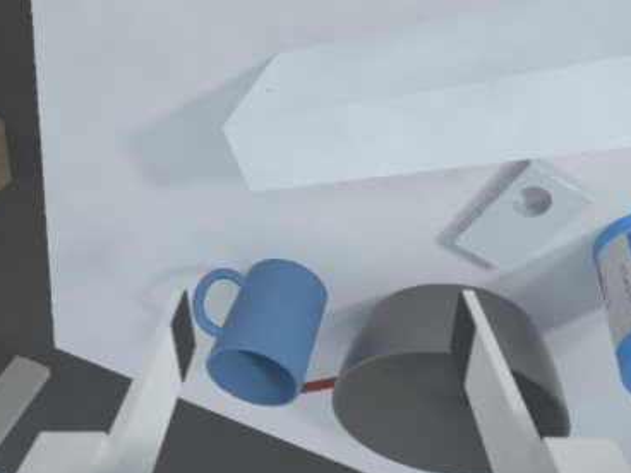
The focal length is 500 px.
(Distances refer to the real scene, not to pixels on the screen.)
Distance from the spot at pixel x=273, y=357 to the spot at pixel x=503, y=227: 19 cm
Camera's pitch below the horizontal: 48 deg
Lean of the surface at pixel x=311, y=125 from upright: 90 deg
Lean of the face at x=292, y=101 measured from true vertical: 0 deg
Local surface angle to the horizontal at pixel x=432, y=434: 81 deg
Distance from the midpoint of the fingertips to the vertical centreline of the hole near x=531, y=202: 13 cm
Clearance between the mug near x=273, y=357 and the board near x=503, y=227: 13 cm
